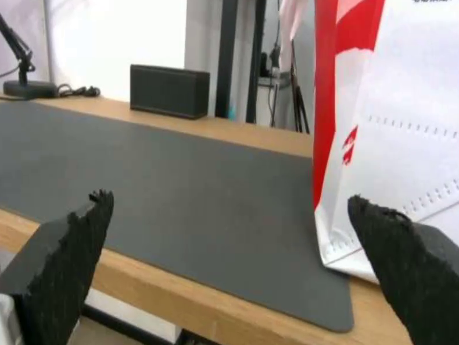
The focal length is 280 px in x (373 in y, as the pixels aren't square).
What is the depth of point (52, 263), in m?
0.083
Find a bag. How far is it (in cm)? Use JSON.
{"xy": [399, 142], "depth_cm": 20.9}
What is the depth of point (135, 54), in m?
0.919
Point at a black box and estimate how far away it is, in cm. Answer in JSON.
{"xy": [163, 90], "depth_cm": 78.3}
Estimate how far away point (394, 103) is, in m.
0.206
